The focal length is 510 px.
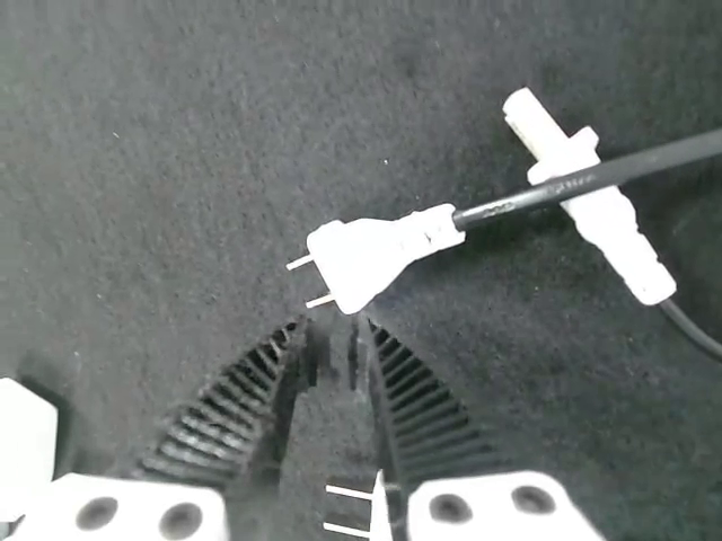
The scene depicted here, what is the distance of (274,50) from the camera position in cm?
14.6

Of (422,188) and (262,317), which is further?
(262,317)

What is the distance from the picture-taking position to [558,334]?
132 mm

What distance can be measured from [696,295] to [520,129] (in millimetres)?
56

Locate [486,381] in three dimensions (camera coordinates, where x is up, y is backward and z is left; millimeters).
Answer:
(-33, -141, -36)

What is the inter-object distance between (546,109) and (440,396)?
73 millimetres

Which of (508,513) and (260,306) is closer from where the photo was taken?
(508,513)

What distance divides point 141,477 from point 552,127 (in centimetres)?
11.1

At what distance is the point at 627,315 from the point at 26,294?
21.1 centimetres

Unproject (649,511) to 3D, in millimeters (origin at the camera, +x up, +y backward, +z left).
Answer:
(-64, -131, -76)

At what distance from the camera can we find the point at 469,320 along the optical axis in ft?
0.457

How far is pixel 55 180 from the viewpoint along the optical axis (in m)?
0.186

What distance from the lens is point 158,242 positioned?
174 mm

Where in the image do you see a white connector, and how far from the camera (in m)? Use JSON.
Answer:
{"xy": [598, 214], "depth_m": 0.119}

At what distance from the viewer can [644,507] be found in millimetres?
132

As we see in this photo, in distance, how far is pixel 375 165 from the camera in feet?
0.463

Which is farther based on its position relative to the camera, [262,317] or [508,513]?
[262,317]

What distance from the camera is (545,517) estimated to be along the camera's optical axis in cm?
7.3
